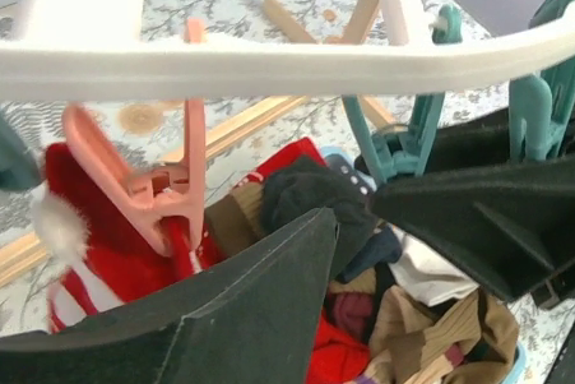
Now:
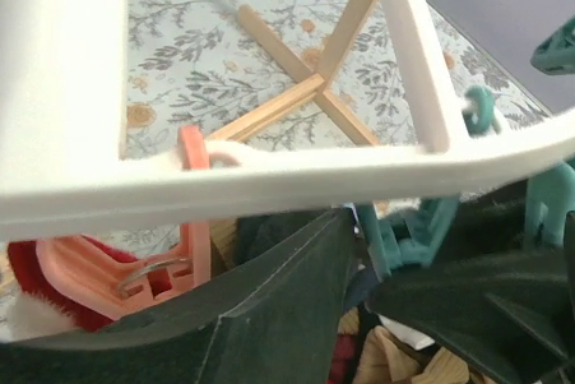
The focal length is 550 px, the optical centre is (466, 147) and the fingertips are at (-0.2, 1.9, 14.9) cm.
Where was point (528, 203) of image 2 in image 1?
[510, 121]
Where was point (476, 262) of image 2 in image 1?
[464, 172]
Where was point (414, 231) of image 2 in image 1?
[406, 144]
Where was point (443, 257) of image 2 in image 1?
[433, 168]
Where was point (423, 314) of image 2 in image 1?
[417, 220]
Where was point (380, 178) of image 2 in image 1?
[352, 67]
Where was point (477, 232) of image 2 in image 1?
[468, 154]
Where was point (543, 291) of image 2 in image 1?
[529, 205]
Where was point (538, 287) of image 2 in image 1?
[523, 198]
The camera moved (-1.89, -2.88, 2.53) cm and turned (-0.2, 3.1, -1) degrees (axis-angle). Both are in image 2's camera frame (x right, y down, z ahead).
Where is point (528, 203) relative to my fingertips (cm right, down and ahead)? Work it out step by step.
In image 1: (510, 121)
Lens distortion: small
Without the rotation = (510, 121) rotated by (0.2, -3.1, 1) degrees = (481, 120)
Shift in y = 120 − 203 = -83 px
Pixels from centre = 120 − 147 = -27 px
Depth = (focal length × move down − pixels from centre × move ahead) / shift = (550 × (-2.88) − (-27) × 2.53) / (-83) = (-1584 − (-68.31)) / (-83) = -1515.69 / (-83) = 18.3 cm
Right of the camera = (x − centre x) × depth / focal length = (528 − 466) × 18.3 / 550 = 2.1 cm
Down from the camera = (y − centre y) × depth / focal length = (203 − 147) × 18.3 / 550 = 1.9 cm
Offset = (right, down, depth) − fingertips = (2.1, 1.9, 18.3) − (-0.2, 1.9, 14.9) = (2.3, 0.0, 3.4) cm
Would closing now pinch that exact spot? no
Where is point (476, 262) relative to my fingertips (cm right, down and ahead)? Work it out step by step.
In image 1: (464, 172)
Lens distortion: small
Without the rotation = (464, 172) rotated by (0.2, -3.1, 1) degrees = (434, 170)
Shift in y = 170 − 262 = -92 px
Pixels from centre = 170 − 147 = 23 px
Depth = (focal length × move down − pixels from centre × move ahead) / shift = (550 × (-2.88) − 23 × 2.53) / (-92) = (-1584 − 58.19) / (-92) = -1642.19 / (-92) = 17.8 cm
Right of the camera = (x − centre x) × depth / focal length = (476 − 466) × 17.8 / 550 = 0.3 cm
Down from the camera = (y − centre y) × depth / focal length = (262 − 147) × 17.8 / 550 = 3.7 cm
Offset = (right, down, depth) − fingertips = (0.3, 3.7, 17.8) − (-0.2, 1.9, 14.9) = (0.5, 1.8, 2.9) cm
Would closing now pinch that exact spot? no
